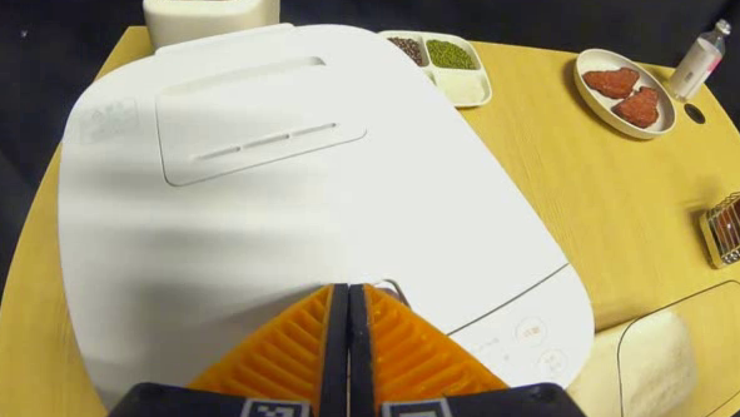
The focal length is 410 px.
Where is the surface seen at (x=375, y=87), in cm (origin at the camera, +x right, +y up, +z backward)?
(0.3, 8.0, -22.3)

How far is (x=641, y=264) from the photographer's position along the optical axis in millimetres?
411

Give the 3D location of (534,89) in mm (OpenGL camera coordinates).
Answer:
(255, 193, -551)

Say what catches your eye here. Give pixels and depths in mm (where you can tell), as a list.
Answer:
- small bottle (698,60)
- wooden table (604,213): 442 mm
- control panel (529,332): 163 mm
- white rice cooker (291,188): 184 mm

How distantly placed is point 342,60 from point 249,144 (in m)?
0.090

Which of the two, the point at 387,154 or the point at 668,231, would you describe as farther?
the point at 668,231

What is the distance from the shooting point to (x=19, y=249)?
0.299 meters

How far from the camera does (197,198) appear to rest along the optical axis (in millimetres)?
175

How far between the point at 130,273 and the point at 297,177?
9.4cm

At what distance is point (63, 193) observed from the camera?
163mm

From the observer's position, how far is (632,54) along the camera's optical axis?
0.679 meters

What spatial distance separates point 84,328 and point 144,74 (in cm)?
17.2

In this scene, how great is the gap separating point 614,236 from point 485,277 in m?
0.351

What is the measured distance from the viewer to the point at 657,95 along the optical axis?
1.906ft

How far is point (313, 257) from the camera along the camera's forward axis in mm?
170

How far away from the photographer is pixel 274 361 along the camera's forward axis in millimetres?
107

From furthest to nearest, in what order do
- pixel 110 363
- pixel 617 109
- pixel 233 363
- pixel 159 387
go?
pixel 617 109 → pixel 110 363 → pixel 233 363 → pixel 159 387

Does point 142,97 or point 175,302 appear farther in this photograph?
point 142,97
